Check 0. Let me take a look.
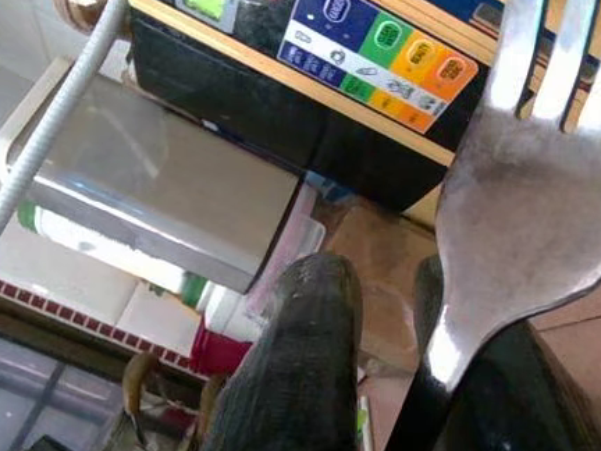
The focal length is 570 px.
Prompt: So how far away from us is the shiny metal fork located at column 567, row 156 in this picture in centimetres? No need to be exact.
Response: 7 cm

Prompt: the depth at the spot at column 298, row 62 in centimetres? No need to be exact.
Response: 33 cm

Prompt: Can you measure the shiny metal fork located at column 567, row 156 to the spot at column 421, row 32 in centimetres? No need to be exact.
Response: 22 cm

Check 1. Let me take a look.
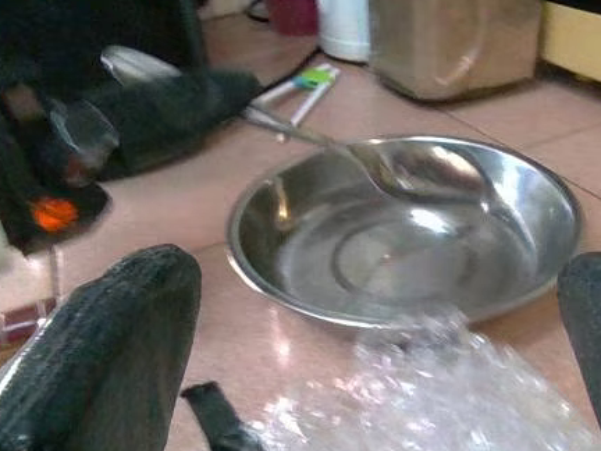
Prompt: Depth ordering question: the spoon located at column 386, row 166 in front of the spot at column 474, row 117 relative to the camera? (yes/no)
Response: yes

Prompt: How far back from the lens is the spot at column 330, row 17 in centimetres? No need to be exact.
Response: 53 cm

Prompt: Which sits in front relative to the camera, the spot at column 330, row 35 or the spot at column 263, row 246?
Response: the spot at column 263, row 246

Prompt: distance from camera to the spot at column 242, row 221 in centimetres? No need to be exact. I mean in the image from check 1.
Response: 28 cm

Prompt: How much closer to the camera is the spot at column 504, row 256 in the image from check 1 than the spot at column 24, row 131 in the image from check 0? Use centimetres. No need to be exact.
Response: 14 cm

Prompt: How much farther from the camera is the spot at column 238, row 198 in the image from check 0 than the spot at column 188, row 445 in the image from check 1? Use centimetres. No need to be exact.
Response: 24 cm

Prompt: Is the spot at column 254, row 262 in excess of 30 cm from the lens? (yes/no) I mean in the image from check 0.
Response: yes

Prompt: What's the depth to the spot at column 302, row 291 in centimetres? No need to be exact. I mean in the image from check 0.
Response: 8 cm

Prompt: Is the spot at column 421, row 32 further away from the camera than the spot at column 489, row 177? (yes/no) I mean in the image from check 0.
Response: yes

